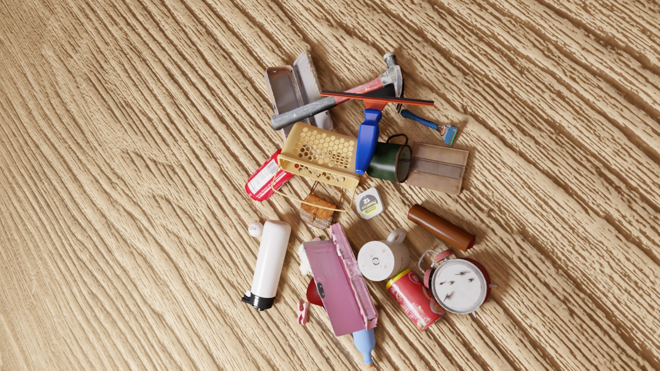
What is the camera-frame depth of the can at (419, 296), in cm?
100.5
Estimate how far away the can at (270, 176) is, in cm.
120.0
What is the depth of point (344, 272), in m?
0.995
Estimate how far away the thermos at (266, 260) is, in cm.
120.7
